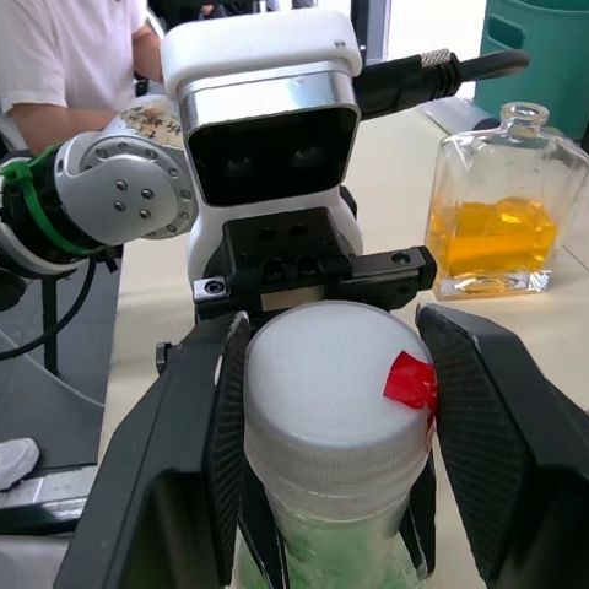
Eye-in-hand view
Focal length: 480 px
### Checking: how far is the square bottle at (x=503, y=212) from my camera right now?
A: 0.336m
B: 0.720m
A

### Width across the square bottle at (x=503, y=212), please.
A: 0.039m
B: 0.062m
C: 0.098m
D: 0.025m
C

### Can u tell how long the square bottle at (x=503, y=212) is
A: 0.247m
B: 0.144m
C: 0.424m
B

